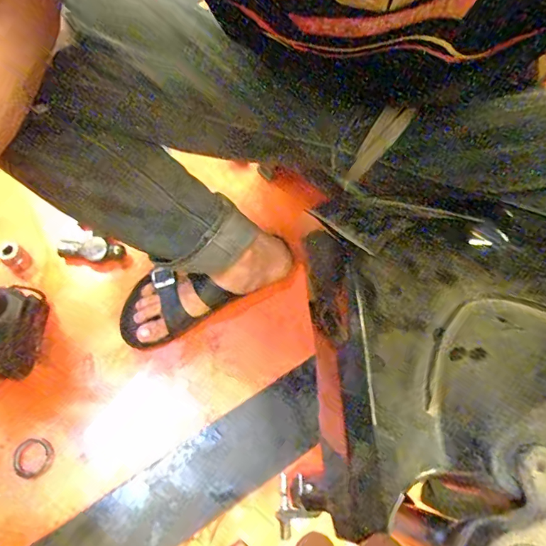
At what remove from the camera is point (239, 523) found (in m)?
0.57

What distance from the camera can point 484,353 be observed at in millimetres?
243

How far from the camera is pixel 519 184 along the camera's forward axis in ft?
1.17

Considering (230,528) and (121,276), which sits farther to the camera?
(121,276)

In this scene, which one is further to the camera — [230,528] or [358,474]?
[230,528]

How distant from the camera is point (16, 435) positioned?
591 millimetres

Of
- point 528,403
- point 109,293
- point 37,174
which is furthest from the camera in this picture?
point 109,293

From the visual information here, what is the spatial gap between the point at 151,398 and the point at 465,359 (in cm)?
48.5

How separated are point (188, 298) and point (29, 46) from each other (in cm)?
36.7

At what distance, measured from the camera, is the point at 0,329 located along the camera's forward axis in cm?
56.0

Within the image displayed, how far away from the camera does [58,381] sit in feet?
2.03

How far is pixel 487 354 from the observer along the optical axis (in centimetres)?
24.3

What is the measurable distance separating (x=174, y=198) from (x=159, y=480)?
14.70 inches

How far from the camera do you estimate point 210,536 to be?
565mm

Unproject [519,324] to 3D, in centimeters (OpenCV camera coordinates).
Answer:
(14.1, 2.9, 25.5)

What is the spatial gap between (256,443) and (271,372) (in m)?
0.10

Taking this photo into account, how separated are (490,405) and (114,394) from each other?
1.737 feet

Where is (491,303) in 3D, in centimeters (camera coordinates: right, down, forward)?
(13.1, 1.8, 26.8)

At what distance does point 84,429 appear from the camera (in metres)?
0.60

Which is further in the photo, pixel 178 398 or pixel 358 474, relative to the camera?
pixel 178 398

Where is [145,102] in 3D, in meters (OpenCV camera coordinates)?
(-0.133, -0.177, 0.449)

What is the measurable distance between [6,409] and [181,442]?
25.0cm

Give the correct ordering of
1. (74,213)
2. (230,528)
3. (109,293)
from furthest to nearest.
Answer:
(109,293) > (230,528) > (74,213)
